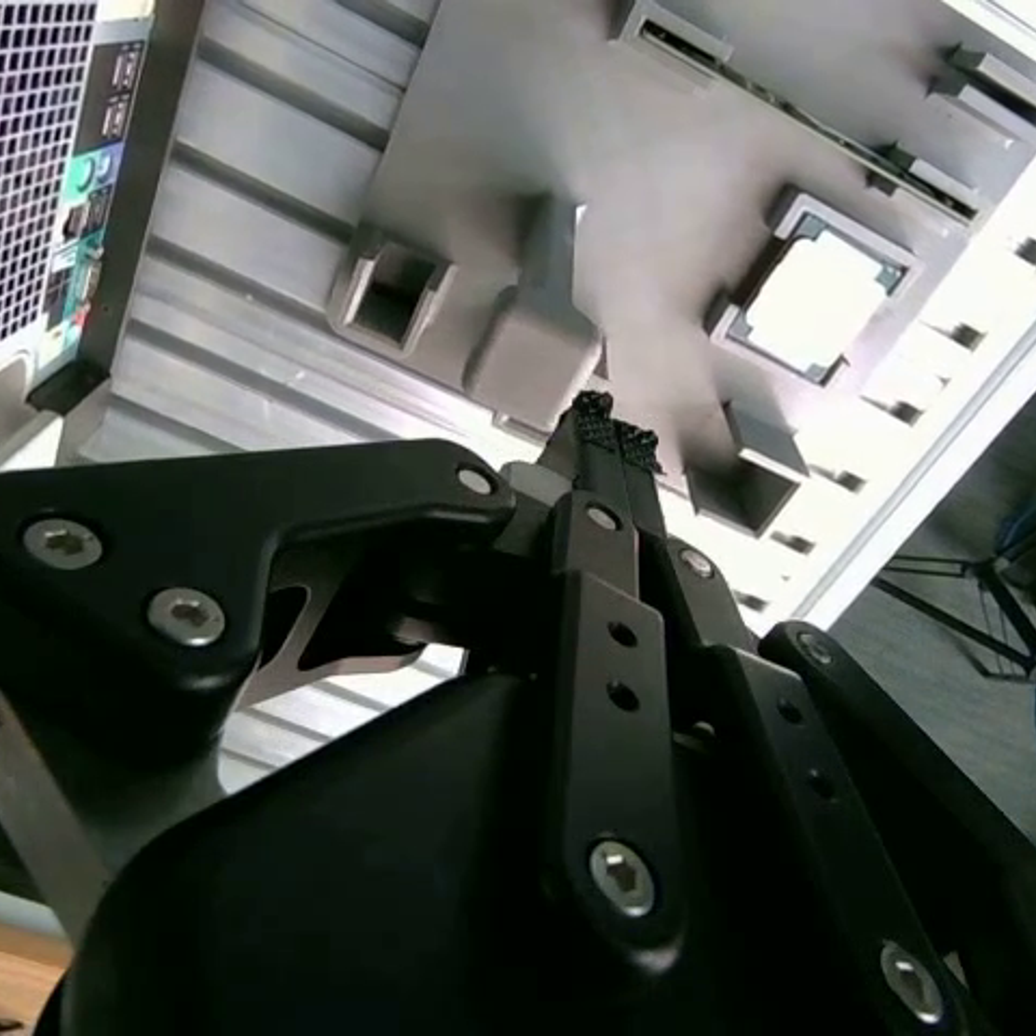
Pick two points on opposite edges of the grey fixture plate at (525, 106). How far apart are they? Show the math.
Physical span: about 21.9 cm
Opposite edges: (410, 84), (936, 285)
Span in the image = sqrt((936 - 410)^2 + (285 - 84)^2) = 563 px
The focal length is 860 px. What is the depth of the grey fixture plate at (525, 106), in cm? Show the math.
Depth = focal length * physical span / span in the image = 860 * 21.9 / 563 = 33.5 cm
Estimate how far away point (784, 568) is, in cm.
42.5
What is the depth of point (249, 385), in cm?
38.3
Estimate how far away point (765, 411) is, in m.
0.374
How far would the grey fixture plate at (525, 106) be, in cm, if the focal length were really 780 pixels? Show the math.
Depth = focal length * physical span / span in the image = 780 * 21.9 / 563 = 30.3 cm
